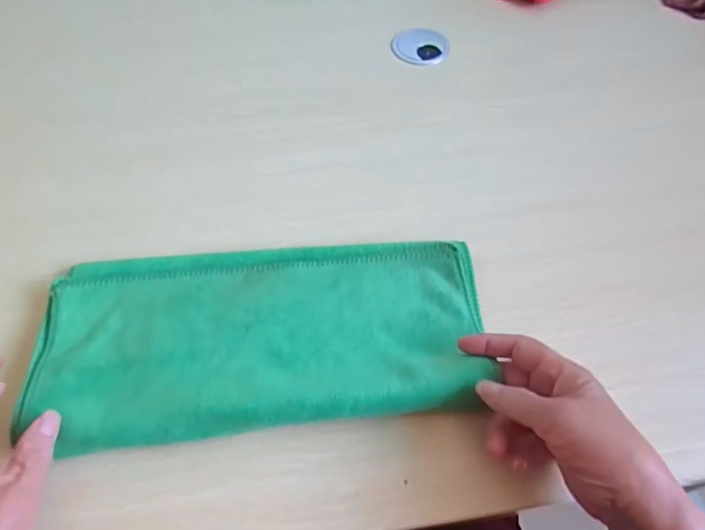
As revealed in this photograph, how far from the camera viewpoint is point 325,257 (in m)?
0.447

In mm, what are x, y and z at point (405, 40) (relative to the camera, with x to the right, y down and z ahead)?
(65, -274, 643)

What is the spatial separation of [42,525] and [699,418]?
465 millimetres

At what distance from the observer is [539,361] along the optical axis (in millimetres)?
347

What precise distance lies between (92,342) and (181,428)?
106 mm

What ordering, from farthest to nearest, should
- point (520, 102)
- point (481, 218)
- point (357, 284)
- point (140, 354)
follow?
point (520, 102) > point (481, 218) > point (357, 284) > point (140, 354)

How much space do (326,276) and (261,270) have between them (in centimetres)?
5.5

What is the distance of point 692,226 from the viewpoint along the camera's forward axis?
495 millimetres

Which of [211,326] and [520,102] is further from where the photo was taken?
[520,102]

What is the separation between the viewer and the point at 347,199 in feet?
1.682

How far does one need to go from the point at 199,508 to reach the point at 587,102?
57.3cm

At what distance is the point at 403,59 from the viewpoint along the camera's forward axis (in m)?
0.640

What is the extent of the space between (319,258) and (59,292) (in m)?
0.209

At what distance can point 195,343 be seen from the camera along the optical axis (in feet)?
1.303

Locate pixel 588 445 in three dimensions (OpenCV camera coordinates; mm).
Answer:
(131, 100, 291)

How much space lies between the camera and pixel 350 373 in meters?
0.380

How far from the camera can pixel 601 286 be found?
46.5 cm

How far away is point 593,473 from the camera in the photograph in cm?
29.4

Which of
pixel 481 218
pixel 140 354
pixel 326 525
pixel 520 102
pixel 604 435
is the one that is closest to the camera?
pixel 604 435

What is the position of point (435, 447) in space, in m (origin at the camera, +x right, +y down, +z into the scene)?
(0.058, 0.127, 0.367)

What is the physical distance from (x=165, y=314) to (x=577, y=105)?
19.63 inches

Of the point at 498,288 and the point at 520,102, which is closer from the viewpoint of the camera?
the point at 498,288

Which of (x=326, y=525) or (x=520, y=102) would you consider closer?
(x=326, y=525)
